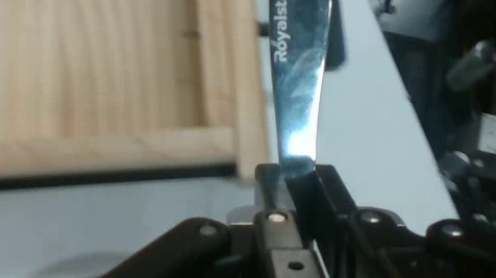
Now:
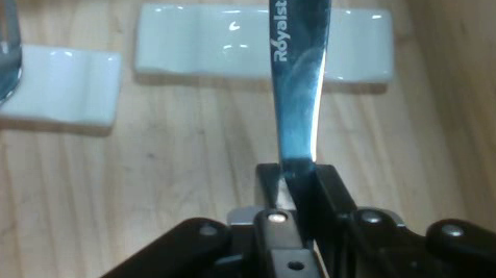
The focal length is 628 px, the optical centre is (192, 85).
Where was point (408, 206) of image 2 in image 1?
out of view
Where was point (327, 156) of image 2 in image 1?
out of view
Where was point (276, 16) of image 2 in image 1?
moved
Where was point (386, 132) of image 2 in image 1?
out of view
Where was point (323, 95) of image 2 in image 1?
out of view
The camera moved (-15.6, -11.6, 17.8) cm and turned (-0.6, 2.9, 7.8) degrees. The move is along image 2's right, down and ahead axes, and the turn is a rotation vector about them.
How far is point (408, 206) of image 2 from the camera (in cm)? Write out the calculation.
Same point in image 1: out of view, so can't triangulate
Depth ≈ 28.1 cm
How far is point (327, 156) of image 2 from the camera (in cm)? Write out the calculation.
Same point in image 1: out of view, so can't triangulate
Depth ≈ 28.8 cm
